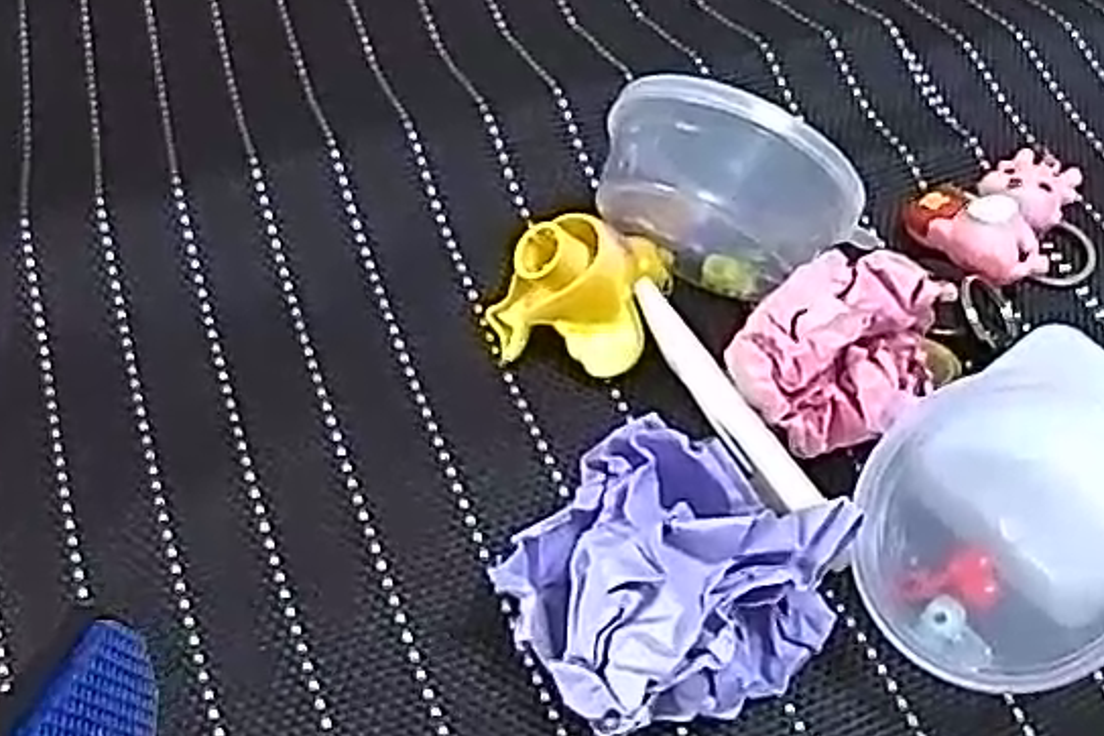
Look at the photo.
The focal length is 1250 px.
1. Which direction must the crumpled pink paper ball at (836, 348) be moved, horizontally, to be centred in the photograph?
left
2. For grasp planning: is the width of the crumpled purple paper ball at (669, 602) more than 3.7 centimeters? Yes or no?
yes
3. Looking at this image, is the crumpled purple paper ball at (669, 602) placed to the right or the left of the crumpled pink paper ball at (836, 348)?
left
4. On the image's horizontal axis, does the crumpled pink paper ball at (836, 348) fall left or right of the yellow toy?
right
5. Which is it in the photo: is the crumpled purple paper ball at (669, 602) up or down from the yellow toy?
down
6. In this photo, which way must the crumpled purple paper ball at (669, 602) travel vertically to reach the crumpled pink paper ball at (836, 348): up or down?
up
